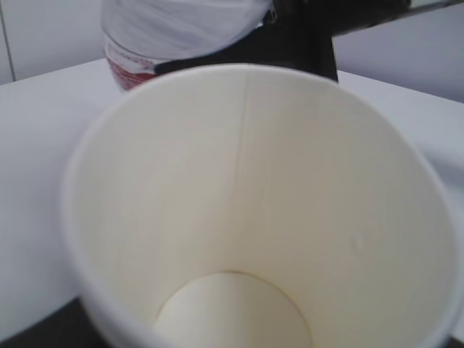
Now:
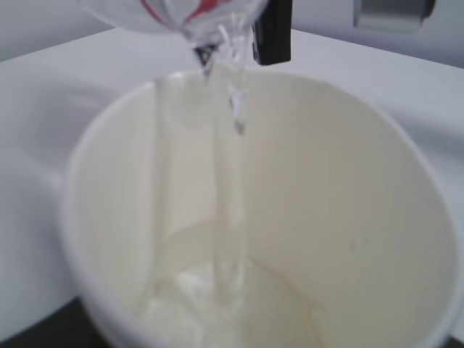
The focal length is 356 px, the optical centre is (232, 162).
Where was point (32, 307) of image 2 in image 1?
[56, 300]
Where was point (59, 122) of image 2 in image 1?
[77, 136]
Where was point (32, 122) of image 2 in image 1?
[52, 135]
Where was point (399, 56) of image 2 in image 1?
[396, 88]
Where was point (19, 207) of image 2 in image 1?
[42, 212]
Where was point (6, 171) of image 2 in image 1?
[29, 179]
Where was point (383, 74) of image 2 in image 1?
[380, 103]
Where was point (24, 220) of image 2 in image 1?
[47, 223]
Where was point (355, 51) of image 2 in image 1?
[354, 81]
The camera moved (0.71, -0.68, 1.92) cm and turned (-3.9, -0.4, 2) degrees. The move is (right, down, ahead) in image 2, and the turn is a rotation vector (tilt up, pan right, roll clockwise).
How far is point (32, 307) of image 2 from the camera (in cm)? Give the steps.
In image 1: (56, 300)
Lens distortion: small
Corrected for the turn = (56, 300) rotated by (3.9, 0.4, -2) degrees = (68, 278)
Shift in x = 68 − 32 = 36 px
Pixels from centre = 68 − 232 = -164 px
Depth = (focal length × move right − pixels from centre × move ahead) ÷ shift = (356 × 0.71 − (-164) × 1.92) ÷ 36 = (252.76 − (-314.88)) ÷ 36 = 567.64 ÷ 36 = 15.8 cm
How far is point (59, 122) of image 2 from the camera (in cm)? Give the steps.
In image 1: (77, 136)
Lens distortion: small
Corrected for the turn = (77, 136) rotated by (3.9, 0.4, -2) degrees = (78, 117)
Shift in x = 78 − 59 = 19 px
Pixels from centre = 78 − 232 = -154 px
Depth = (focal length × move right − pixels from centre × move ahead) ÷ shift = (356 × 0.71 − (-154) × 1.92) ÷ 19 = (252.76 − (-295.68)) ÷ 19 = 548.44 ÷ 19 = 28.9 cm
